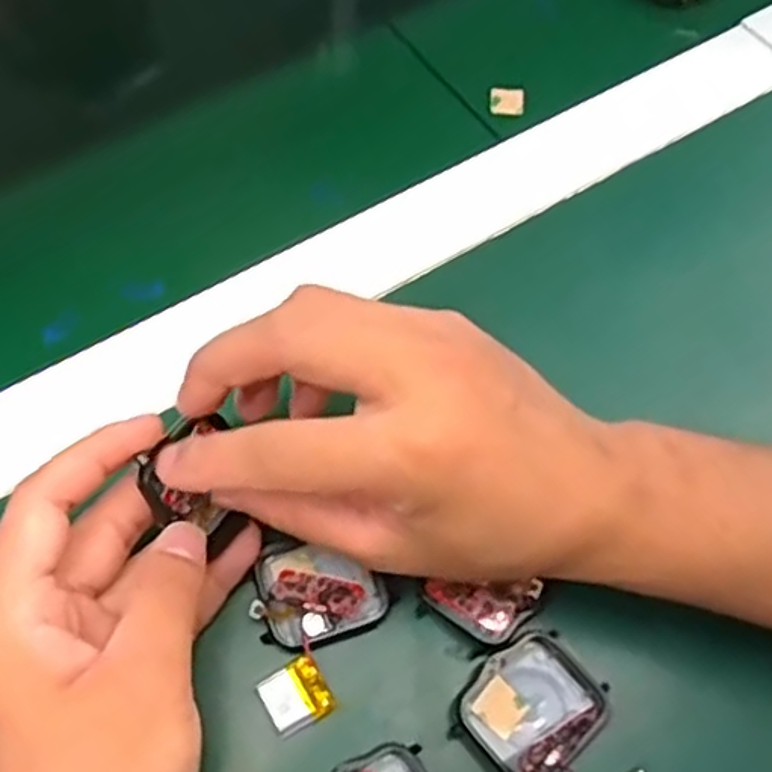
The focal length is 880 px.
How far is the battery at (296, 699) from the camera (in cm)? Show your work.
Edge pixels: (265, 711), (325, 679)
Physical size ≈ 2.3 cm
Size in the image = √((325 - 265)² + (711 - 679)²) = 68 px
Distance = focal length × physical size / size in the image = 880 × 2.3 / 68 = 29.8 cm
